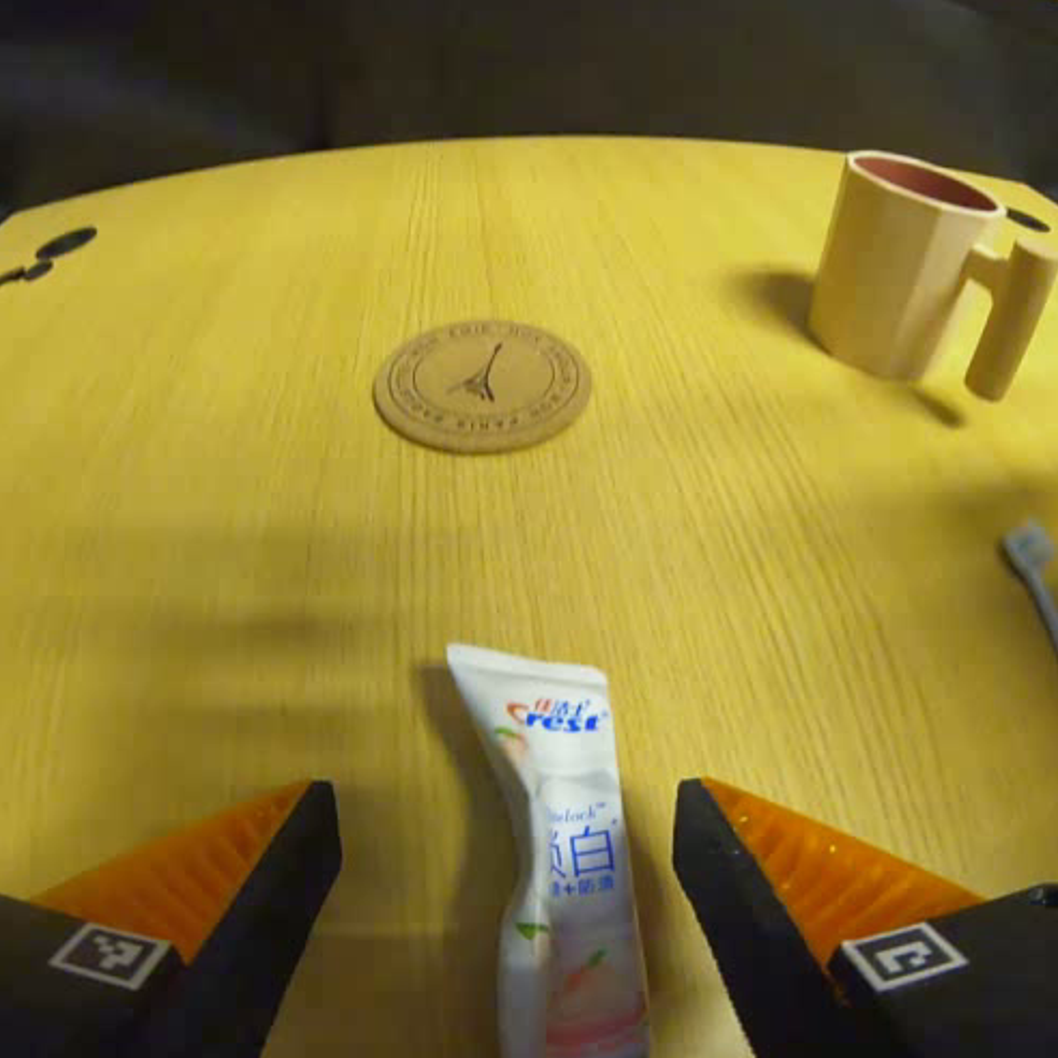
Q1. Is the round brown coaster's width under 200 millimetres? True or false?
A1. True

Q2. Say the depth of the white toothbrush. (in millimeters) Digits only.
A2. 217

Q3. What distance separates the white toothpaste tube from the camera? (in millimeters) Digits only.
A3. 117

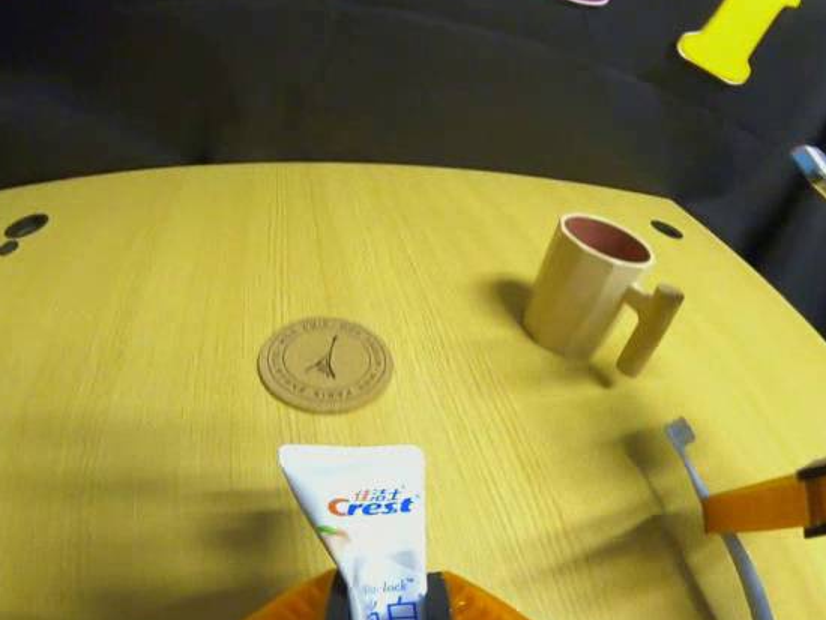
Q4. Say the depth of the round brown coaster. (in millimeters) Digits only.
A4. 327

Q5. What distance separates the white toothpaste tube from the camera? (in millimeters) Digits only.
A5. 132

